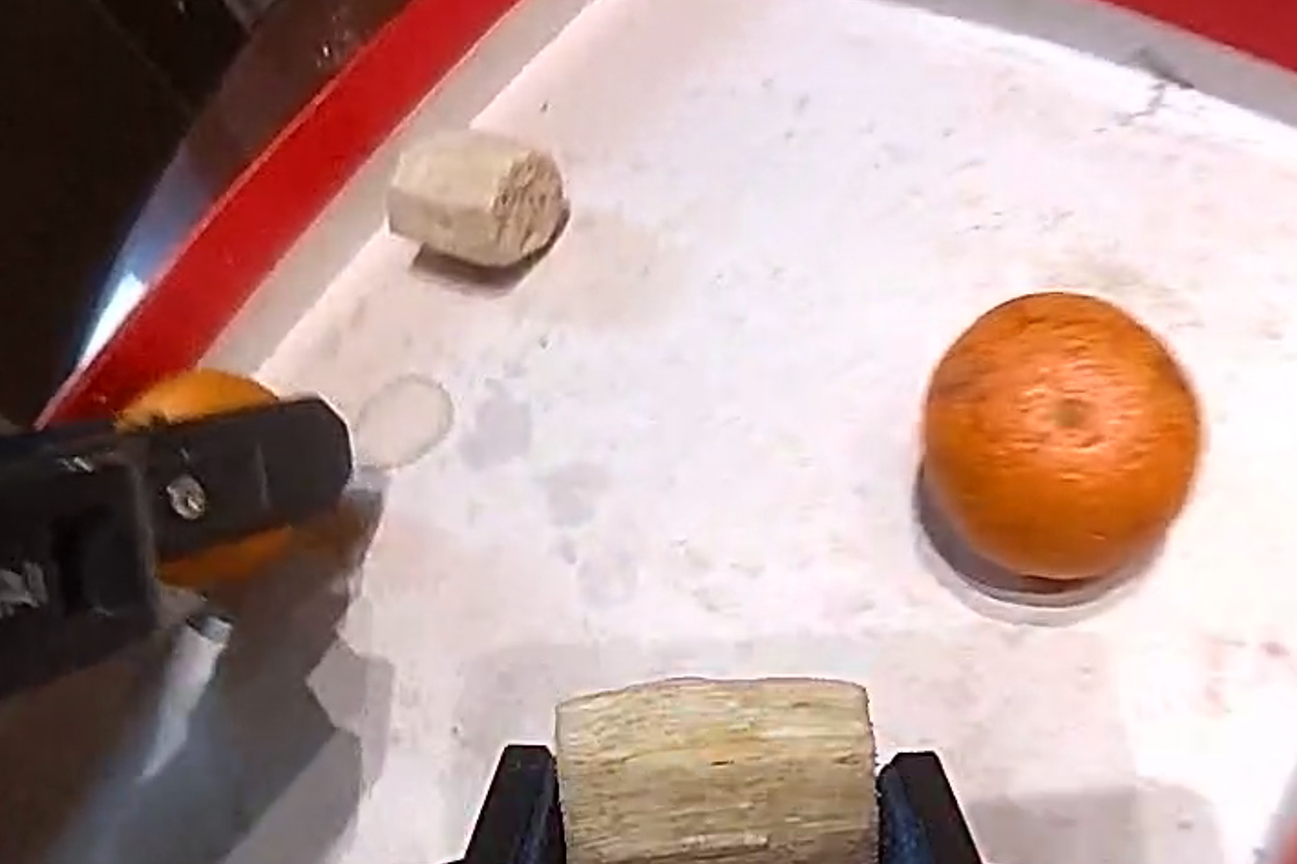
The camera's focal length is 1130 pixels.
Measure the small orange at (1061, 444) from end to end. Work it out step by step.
True size: about 3.5 cm
Edge pixels: (1061, 293), (1061, 579)
Apparent size = 579 - 293 = 286 px
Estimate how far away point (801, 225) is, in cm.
18.8
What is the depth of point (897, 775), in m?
0.12
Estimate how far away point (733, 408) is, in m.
0.17
